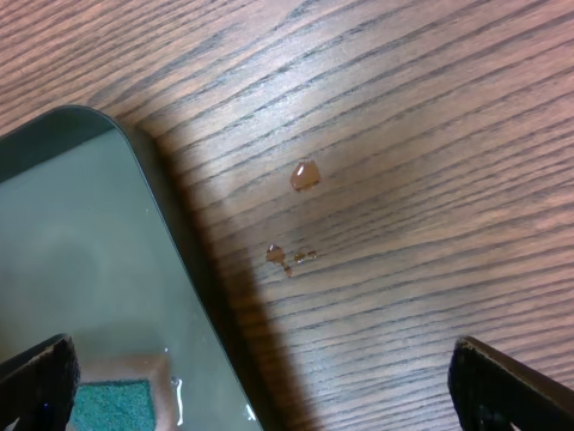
What direction, left or right, puts the gripper in line with the green sponge located at column 113, row 402? Answer: Left!
How far in front of the tool tip does the green sponge located at column 113, row 402 sit along the gripper's axis, ignoring sideways offset? Answer: Something like 0.064 metres.
Using the camera on my hand, how far up or down is the green sponge located at column 113, row 402 from where I point? Answer: 0.095 metres down in the wrist view.
